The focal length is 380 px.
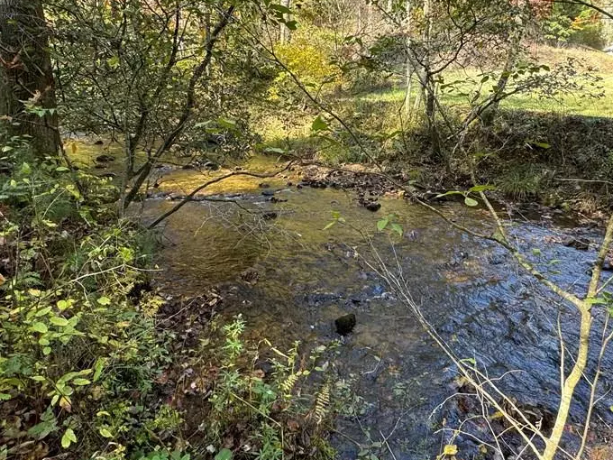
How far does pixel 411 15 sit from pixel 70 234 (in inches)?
324

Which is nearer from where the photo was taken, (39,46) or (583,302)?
(583,302)

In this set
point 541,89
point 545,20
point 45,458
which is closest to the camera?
point 45,458

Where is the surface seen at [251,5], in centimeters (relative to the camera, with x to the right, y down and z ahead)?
(-51, -216, 349)

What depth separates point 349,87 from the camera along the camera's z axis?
15549 millimetres

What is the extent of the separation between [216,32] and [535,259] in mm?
5027

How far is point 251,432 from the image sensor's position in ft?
8.46

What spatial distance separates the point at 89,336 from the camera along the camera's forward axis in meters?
2.54

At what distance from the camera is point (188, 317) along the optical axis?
396 centimetres

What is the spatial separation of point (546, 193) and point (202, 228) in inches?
273

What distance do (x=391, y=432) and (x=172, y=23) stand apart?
409 cm

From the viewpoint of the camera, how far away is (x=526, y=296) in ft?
15.0

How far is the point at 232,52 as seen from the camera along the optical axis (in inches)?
161

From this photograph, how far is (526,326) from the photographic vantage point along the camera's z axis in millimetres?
4052

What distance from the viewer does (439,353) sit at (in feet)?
12.1

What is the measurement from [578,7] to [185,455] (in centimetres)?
397

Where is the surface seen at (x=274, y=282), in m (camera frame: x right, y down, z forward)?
(-0.37, 0.64, 4.88)

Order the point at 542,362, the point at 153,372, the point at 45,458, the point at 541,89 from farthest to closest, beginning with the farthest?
the point at 541,89, the point at 542,362, the point at 153,372, the point at 45,458

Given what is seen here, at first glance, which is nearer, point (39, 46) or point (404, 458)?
point (404, 458)

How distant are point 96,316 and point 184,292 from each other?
1.95 m

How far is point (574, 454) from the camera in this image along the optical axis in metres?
2.66

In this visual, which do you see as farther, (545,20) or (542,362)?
(545,20)

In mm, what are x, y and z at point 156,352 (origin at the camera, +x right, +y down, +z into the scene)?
(-1112, 902, 3027)
